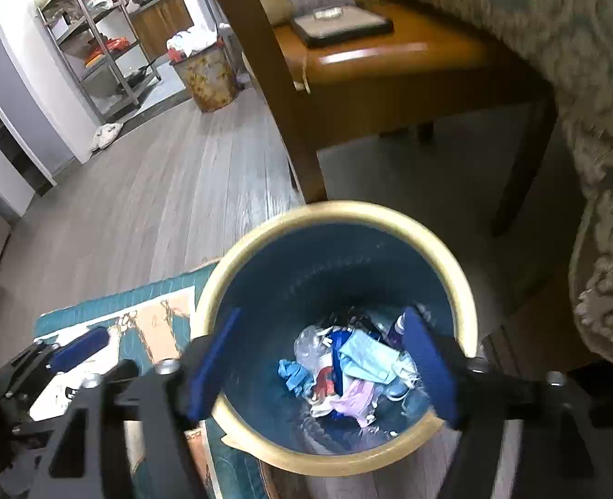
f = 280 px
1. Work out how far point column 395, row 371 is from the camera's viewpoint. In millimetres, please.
about 331 millimetres
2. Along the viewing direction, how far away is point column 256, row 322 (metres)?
about 0.339 metres
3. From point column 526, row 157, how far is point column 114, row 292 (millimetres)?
about 1001 millimetres
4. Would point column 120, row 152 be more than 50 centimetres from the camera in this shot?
yep
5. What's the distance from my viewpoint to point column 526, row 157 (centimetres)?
about 30.8 centimetres
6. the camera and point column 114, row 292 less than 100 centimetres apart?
yep
